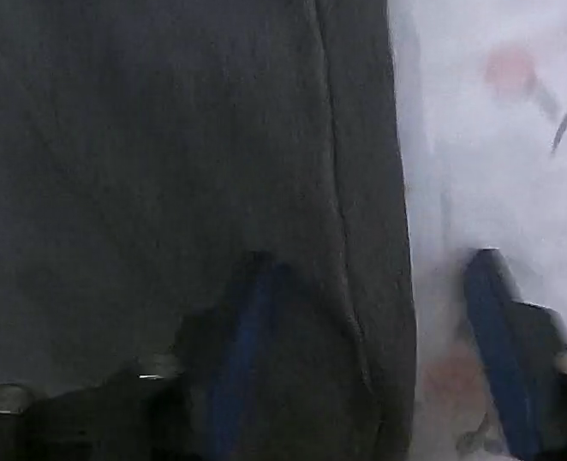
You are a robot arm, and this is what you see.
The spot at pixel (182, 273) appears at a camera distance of 13 cm.
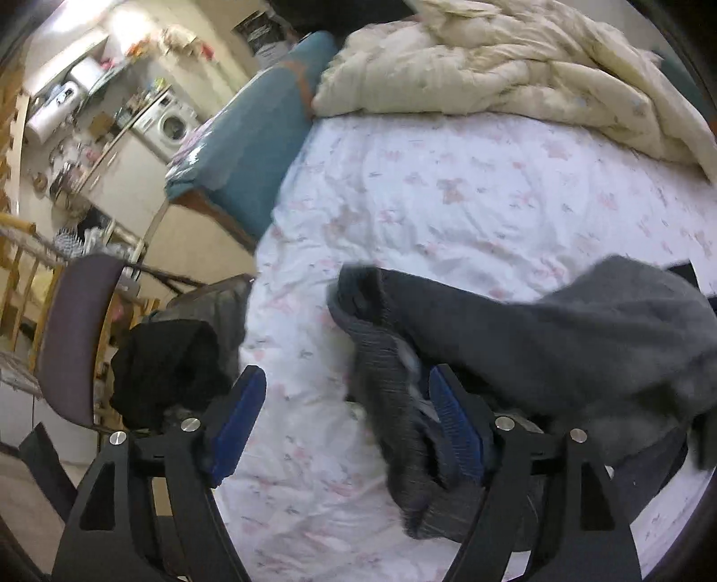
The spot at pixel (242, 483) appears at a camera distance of 34 cm.
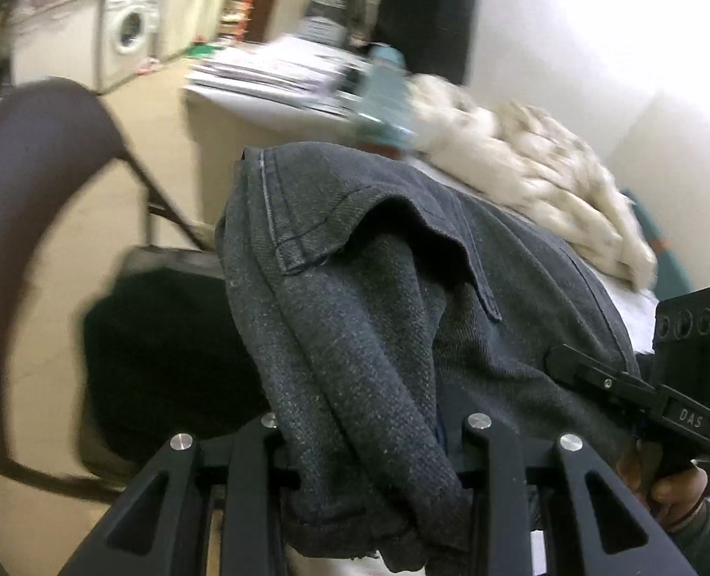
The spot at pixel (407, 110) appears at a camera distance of 45 cm.
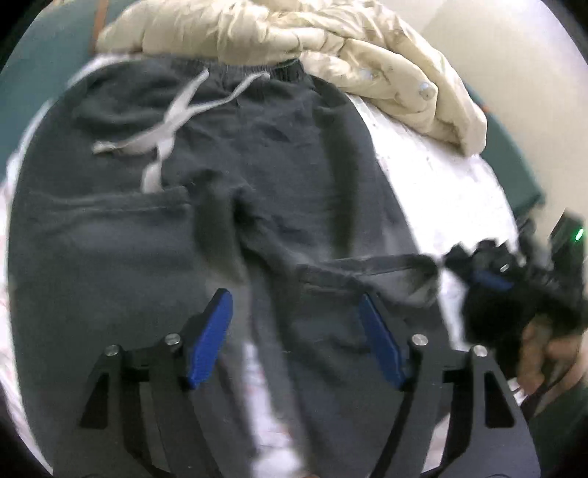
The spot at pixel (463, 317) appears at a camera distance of 28 cm.
